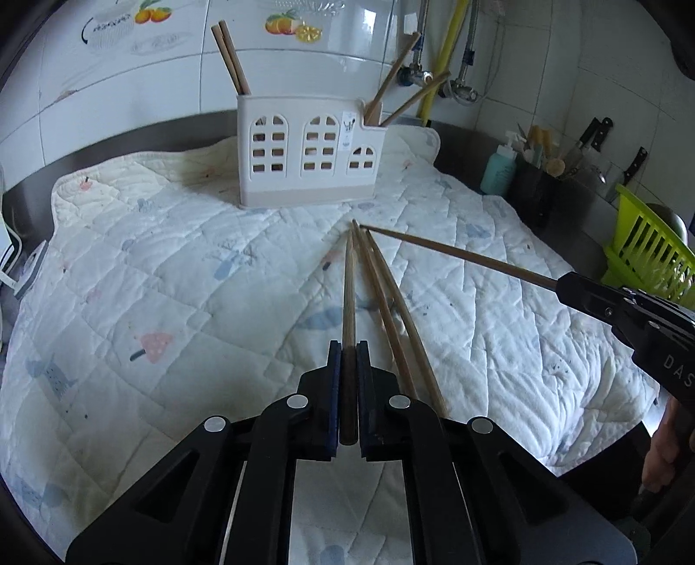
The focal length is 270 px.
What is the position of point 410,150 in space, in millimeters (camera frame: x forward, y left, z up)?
(513, -128, 278)

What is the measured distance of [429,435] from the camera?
6.3 cm

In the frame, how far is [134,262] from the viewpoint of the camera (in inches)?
8.18

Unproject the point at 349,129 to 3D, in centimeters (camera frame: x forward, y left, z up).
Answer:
(28.7, 0.2, 18.2)

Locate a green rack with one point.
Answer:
(647, 256)

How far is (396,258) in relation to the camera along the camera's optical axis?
0.874ft

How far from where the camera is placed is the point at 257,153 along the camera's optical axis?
10.59 inches

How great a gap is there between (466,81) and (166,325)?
737 millimetres

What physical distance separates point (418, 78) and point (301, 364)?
502 millimetres

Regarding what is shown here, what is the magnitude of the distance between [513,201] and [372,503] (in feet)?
1.941

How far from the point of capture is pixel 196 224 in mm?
270

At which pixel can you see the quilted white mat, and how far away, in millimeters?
[174, 282], 199 millimeters

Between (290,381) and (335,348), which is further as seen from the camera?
(290,381)

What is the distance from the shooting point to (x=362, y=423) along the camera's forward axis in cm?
7.3

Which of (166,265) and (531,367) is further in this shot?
(166,265)

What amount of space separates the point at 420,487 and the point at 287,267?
0.688ft

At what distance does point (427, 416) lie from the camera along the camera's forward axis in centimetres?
7.0

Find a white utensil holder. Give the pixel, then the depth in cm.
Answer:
(309, 156), 29.2 cm

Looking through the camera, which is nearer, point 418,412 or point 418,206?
point 418,412

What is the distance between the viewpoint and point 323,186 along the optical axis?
1.074 ft
